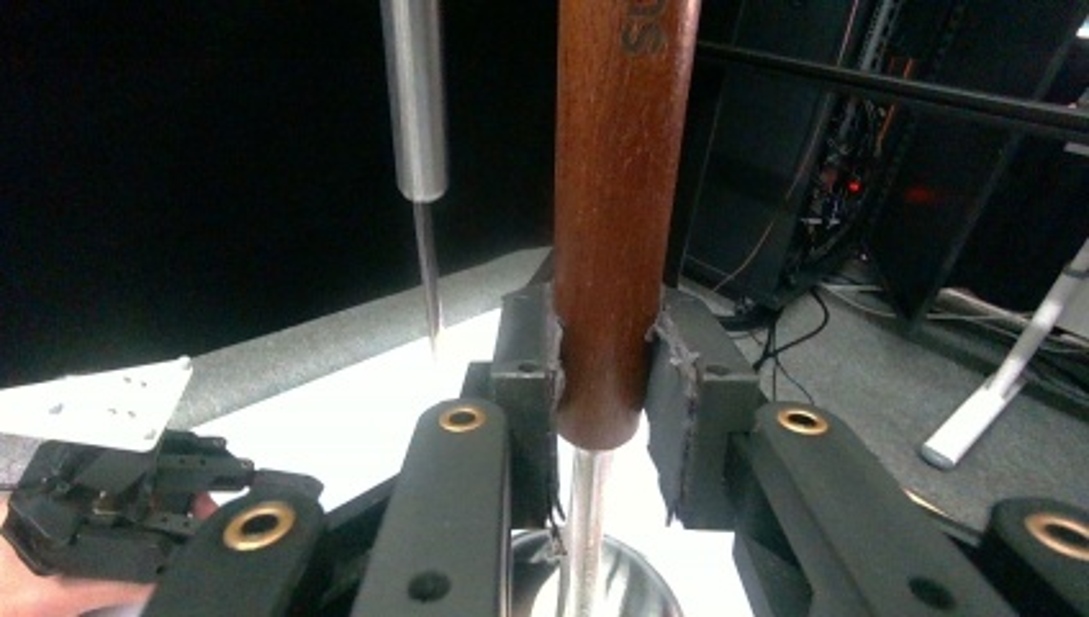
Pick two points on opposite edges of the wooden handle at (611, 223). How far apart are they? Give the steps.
Physical size ≈ 1.7 cm
Opposite edges: (555, 221), (666, 225)
Size in the image = sqrt((666 - 555)^2 + (225 - 221)^2) = 111 px
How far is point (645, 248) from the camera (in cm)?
8.4
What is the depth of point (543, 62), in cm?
149.6
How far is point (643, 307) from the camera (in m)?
0.09
